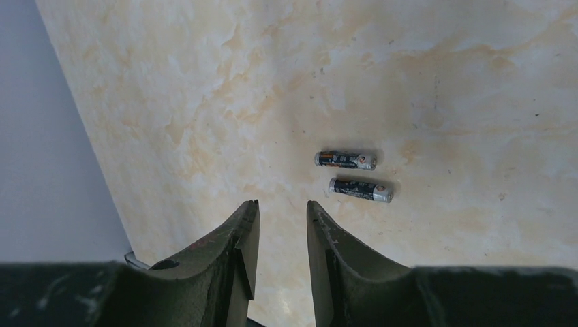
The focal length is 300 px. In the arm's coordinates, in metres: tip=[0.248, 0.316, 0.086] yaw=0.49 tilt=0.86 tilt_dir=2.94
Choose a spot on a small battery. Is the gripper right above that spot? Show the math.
Small battery: pixel (370, 191)
Spot straight below the gripper: (351, 168)
Error right in the picture ≈ 0.018 m
Error up in the picture ≈ -0.009 m
Picture right, in the arm's axes = (cos(yaw), sin(yaw)) = (cos(0.49), sin(0.49)) = (0.882, 0.471)
Picture up, in the arm's axes = (-sin(yaw), cos(yaw)) = (-0.471, 0.882)
Move = error right × picture right + error up × picture up = 0.018 × (0.882, 0.471) + (-0.009) × (-0.471, 0.882) = (0.020, 0.001) m
New position = tip + move = (0.248, 0.316) + (0.020, 0.001) = (0.268, 0.317) m
Length of the move = √(0.020² + 0.001²) = 0.02002 m
Lined up (within 0.02 m)? 0.02002 ≥ 0.02, so no
